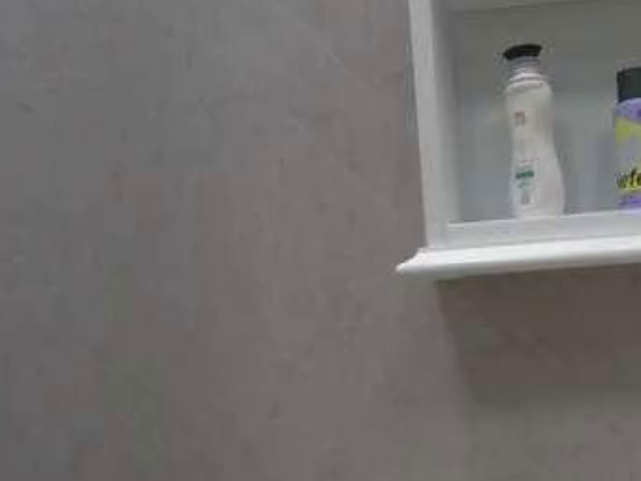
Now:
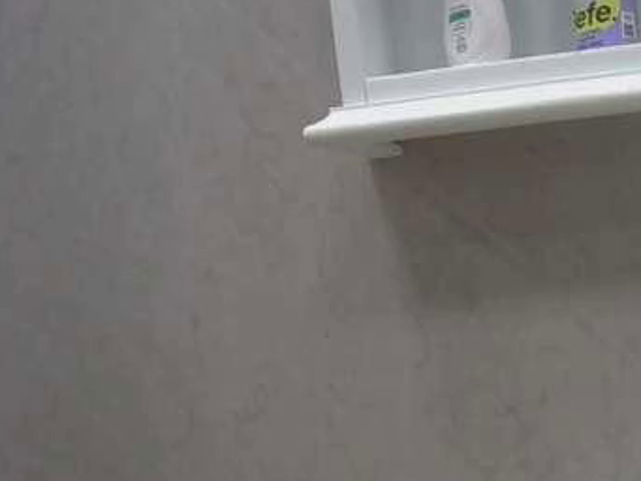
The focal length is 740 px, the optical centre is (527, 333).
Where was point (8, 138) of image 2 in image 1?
[121, 248]
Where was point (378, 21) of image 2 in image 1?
[454, 173]
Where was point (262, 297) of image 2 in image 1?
[334, 394]
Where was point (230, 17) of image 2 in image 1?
[322, 158]
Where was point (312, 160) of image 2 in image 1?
[387, 279]
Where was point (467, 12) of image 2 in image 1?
[530, 173]
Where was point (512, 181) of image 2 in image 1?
[557, 303]
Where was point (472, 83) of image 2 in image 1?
[535, 233]
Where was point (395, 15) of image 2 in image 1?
[464, 164]
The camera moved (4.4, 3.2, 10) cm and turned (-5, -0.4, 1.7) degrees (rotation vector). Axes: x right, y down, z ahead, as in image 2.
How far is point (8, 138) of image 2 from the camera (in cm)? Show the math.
Same point in image 1: (121, 248)
Lens distortion: too large to triangulate
Depth ≈ 63.8 cm
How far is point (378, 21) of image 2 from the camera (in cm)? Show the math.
Same point in image 1: (454, 173)
Lens distortion: small
Corrected for the turn = (454, 173) rotated by (5, 0.4, -1.7) degrees = (452, 106)
Disparity in y = 106 - 21 = 85 px
Pixels from centre = 106 - 333 = -227 px
Depth = (focal length × move down - pixels from centre × move ahead) / disparity = (740 × 3.2 - (-227) × 10) / 85 = (2368 - (-2270)) / 85 = 4638 / 85 = 54.6 cm
